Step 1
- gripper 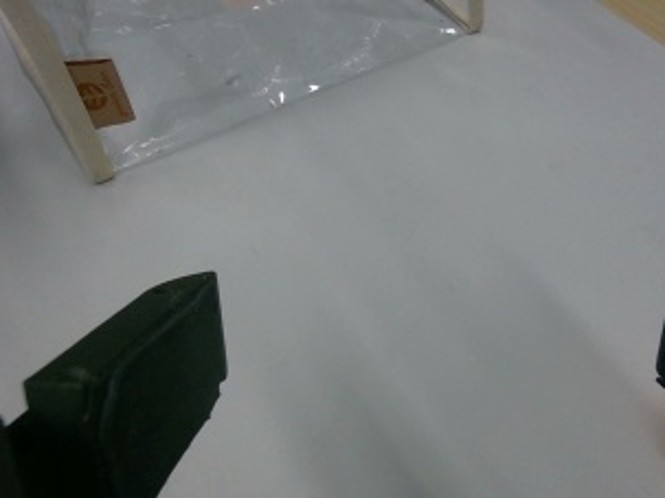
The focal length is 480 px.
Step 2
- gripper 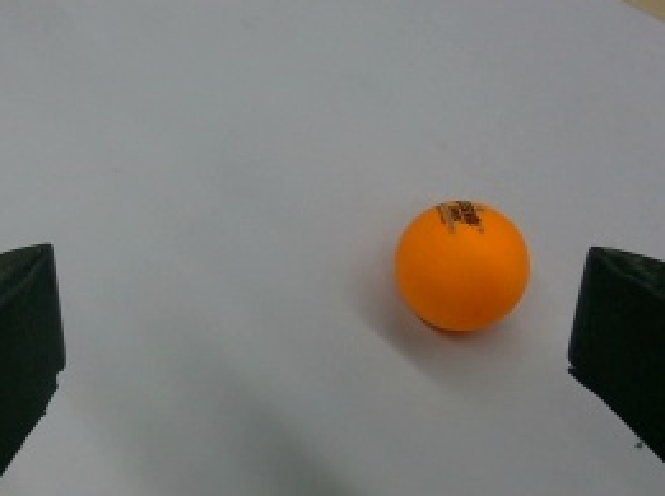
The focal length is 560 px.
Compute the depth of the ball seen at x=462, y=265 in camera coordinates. 155 mm
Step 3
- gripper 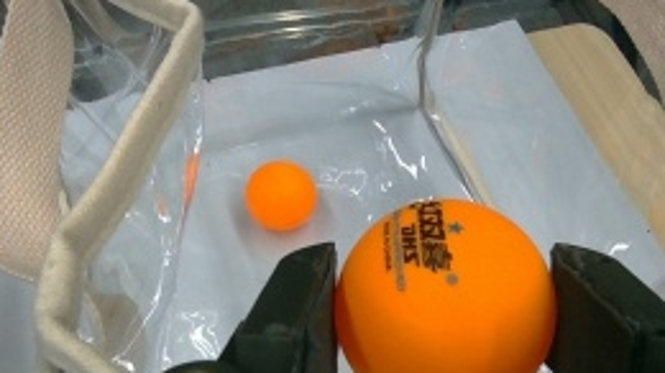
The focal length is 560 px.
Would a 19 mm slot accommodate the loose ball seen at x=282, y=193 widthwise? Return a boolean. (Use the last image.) False
